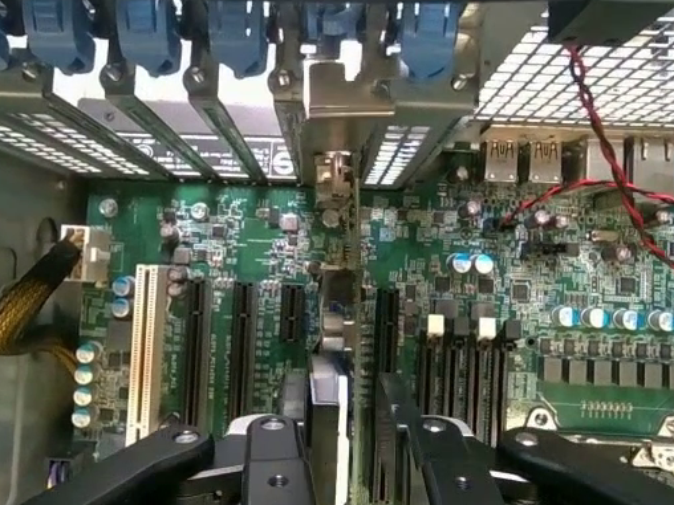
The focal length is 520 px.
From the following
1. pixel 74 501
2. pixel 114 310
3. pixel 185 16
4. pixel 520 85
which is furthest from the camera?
pixel 114 310

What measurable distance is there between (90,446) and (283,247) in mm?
120

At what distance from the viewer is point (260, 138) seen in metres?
0.163

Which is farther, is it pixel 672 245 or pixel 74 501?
pixel 672 245

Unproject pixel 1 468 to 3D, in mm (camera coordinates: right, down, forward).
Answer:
(-125, 81, 184)

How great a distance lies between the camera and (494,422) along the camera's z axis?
22.3cm

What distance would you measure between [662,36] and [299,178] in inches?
5.13

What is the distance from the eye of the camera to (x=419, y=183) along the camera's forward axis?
232 mm

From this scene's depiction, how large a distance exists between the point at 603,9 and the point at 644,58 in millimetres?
61

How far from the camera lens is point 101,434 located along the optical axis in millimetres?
218

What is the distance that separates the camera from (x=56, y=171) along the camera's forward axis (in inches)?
8.25

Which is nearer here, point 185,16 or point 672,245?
point 185,16

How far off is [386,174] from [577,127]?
7.3cm

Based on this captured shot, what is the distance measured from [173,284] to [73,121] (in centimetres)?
9.3

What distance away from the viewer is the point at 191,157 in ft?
0.617

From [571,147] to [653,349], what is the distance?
9.4cm

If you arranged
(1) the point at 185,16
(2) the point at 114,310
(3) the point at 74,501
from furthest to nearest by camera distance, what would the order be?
(2) the point at 114,310 > (1) the point at 185,16 > (3) the point at 74,501

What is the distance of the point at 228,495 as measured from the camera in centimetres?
9.7

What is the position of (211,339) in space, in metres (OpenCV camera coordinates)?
(-0.055, 0.038, 0.225)

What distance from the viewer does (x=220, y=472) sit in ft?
0.320

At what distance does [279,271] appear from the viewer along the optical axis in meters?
0.228

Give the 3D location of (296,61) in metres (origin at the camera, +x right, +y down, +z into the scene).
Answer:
(-0.009, -0.044, 0.120)

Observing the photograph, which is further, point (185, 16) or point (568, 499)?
point (185, 16)
